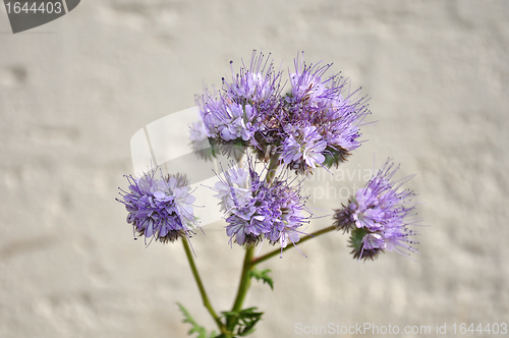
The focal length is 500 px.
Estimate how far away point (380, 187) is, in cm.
17.2
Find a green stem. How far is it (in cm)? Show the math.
Position in the image: (202, 287)
Endpoints: (182, 238), (222, 332)
Apparent size = sqrt((222 - 182)^2 + (332 - 238)^2) = 102 px
True size: about 3.7 cm
Distance = focal length * true size / apparent size = 500 * 3.7 / 102 = 18.1 cm
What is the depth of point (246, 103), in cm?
16.7
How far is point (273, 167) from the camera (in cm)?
17.0
